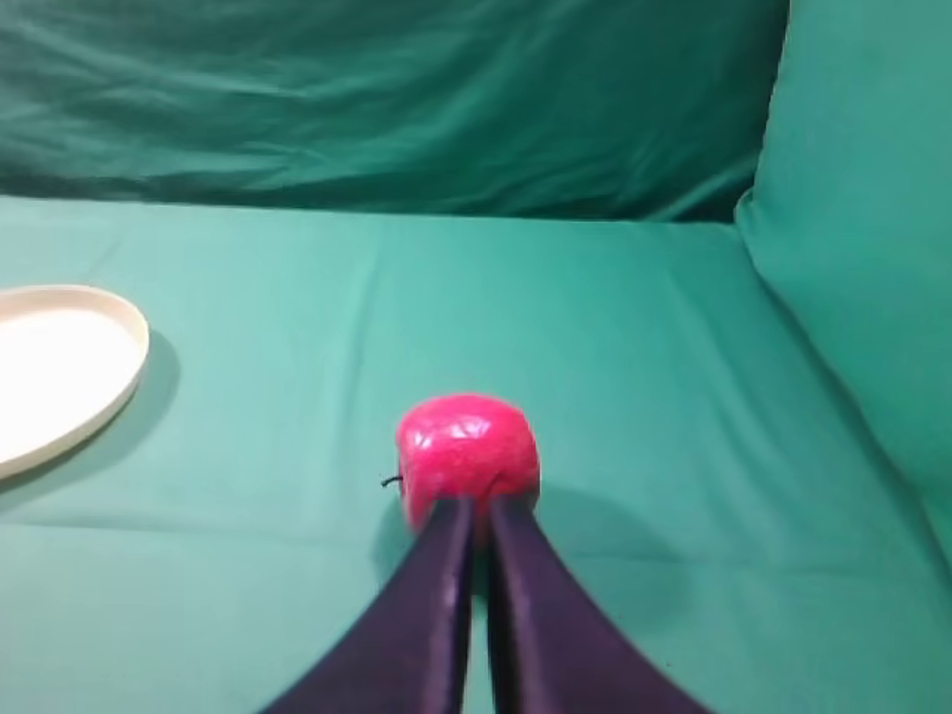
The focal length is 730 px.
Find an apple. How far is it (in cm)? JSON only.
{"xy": [464, 460], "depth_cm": 34.2}
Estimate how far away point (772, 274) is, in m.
0.562
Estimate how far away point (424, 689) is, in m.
0.068
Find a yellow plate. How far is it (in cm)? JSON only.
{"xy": [60, 374], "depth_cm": 48.9}
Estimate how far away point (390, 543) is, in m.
0.390
